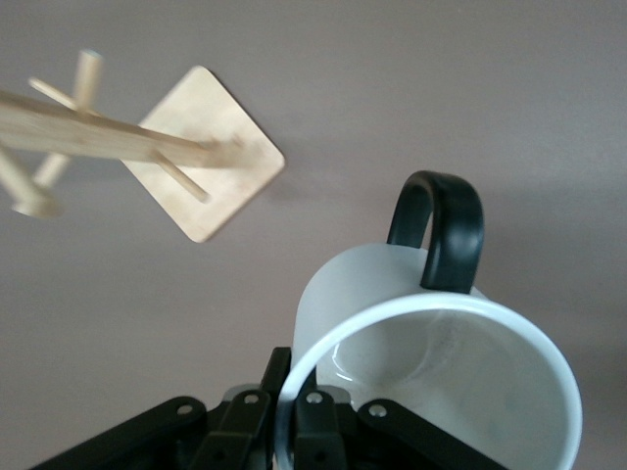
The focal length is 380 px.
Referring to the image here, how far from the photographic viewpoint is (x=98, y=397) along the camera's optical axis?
54.9 cm

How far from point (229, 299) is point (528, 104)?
0.435 meters

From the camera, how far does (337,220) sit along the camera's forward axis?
0.475 metres

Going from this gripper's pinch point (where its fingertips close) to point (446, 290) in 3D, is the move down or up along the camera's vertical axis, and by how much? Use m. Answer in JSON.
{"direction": "up", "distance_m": 0.047}

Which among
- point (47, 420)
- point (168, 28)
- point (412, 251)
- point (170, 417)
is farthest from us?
point (47, 420)

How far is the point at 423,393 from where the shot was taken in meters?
0.190

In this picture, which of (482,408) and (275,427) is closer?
(275,427)

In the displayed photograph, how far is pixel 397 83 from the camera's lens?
0.444 m

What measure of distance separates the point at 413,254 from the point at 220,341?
42.3 cm

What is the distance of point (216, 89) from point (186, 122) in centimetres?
5.5

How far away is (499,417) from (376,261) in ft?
0.266

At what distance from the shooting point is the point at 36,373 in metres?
0.555

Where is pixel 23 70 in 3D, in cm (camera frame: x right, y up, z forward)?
(-38.4, 22.1, 49.3)

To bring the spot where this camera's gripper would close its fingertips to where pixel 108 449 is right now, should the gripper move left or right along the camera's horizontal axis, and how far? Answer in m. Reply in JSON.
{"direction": "left", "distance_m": 0.041}

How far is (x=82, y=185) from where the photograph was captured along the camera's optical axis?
0.507 metres

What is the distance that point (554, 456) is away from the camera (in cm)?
12.6

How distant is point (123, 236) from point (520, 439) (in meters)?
0.506

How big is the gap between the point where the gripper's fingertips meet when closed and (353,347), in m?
0.042

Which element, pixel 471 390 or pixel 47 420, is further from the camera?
pixel 47 420

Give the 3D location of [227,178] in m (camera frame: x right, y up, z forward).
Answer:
(-0.111, 0.076, 0.474)

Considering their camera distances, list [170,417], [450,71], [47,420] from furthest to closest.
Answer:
[47,420]
[450,71]
[170,417]

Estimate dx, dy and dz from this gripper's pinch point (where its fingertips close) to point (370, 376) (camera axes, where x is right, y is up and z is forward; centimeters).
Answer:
(3.9, -1.0, 3.4)

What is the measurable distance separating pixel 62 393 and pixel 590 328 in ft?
2.379

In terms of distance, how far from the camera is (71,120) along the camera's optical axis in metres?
0.243

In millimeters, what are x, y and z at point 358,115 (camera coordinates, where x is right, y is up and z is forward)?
(50, 149, 454)

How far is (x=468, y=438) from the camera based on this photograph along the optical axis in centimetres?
16.1

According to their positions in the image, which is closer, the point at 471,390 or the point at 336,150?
the point at 471,390
